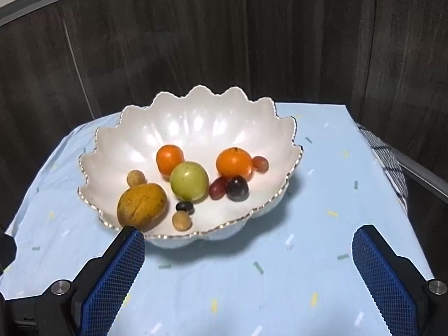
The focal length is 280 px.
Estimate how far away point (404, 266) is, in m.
0.08
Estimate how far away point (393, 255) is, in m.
0.08
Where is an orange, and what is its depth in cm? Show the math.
Location: (235, 161)
Endpoints: (216, 161), (252, 164)
Apparent size = √((252 - 216)² + (164 - 161)²) = 36 px
Actual size ≈ 4.5 cm
Depth = focal length × actual size / apparent size = 280 × 4.5 / 36 = 35.0 cm
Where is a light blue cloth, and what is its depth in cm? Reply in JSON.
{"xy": [257, 328], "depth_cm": 22.1}
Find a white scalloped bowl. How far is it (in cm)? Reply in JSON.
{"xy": [204, 123], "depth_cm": 44.1}
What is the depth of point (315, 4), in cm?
48.1
